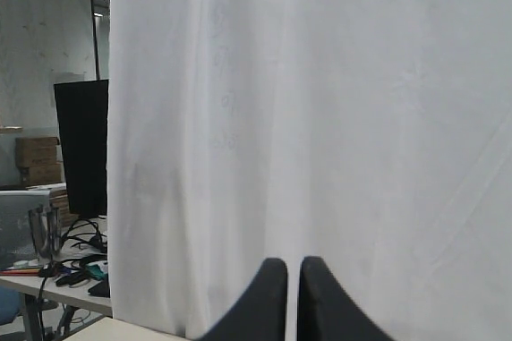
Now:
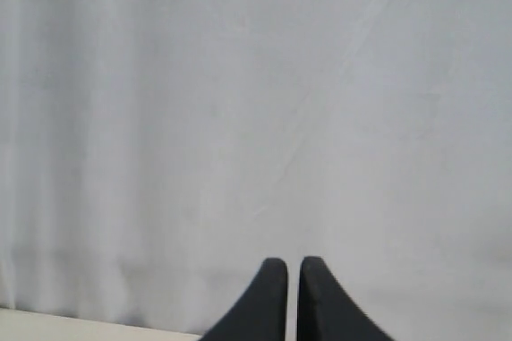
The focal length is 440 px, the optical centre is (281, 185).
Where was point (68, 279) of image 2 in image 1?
hidden
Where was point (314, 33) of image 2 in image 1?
[502, 67]
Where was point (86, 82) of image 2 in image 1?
[267, 140]
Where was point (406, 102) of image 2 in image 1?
out of view
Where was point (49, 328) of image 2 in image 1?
out of view
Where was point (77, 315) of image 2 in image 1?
out of view
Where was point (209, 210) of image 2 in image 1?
[385, 260]
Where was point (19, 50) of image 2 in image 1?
[212, 116]
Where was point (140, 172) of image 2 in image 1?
[317, 221]
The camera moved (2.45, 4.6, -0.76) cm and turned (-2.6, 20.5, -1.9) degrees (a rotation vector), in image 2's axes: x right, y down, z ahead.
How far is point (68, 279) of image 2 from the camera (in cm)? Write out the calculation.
In image 1: hidden, so can't triangulate
Depth ≈ 77.6 cm
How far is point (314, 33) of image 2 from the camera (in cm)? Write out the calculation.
In image 1: (502, 67)
Lens distortion: small
With the camera's turn undone = (502, 67) rotated by (2.6, -20.5, 1.9) degrees = (334, 63)
Parallax in y = 63 - 33 = 30 px
Pixels from centre = 63 - 185 = -122 px
Depth = (focal length * move down - pixels from centre * move ahead) / parallax = (440 * 4.6 - (-122) * (-0.76)) / 30 = (2024 - 92.72) / 30 = 1931.28 / 30 = 64.4 cm
